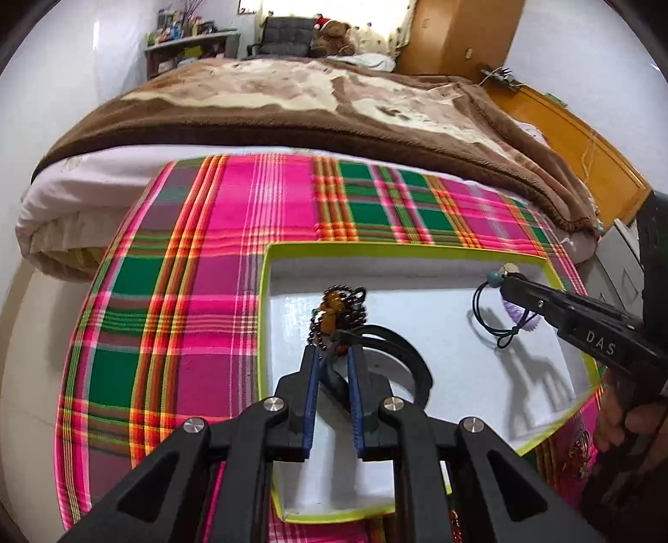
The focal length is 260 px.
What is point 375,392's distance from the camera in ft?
0.269

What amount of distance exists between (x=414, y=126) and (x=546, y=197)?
1.381 feet

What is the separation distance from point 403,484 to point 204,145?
1.531 feet

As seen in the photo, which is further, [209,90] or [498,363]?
[209,90]

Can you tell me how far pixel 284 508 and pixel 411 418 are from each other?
9.2cm

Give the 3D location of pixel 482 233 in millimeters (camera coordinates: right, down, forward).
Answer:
(171, -46, 266)

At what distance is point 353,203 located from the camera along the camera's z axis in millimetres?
248

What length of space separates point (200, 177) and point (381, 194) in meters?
0.191

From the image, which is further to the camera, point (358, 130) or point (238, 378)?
point (358, 130)

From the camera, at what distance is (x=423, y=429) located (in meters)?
0.061

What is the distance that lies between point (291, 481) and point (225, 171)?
0.903 ft

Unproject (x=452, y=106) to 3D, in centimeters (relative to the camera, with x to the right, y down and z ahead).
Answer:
(63.1, -89.3, 110.4)

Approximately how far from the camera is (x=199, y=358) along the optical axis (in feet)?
0.438

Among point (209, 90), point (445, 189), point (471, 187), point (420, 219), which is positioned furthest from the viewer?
point (209, 90)

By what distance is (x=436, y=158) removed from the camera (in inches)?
16.66

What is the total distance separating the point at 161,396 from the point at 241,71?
123.4 cm

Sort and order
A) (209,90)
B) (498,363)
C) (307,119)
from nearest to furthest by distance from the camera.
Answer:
(498,363) < (307,119) < (209,90)

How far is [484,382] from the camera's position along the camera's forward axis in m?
0.153

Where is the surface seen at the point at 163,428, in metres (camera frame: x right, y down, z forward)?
(-0.094, 0.084, 0.102)

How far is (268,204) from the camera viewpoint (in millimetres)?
227

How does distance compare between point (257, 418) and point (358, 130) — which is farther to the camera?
point (358, 130)

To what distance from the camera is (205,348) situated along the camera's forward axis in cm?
13.8

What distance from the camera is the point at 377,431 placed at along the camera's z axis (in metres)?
0.065
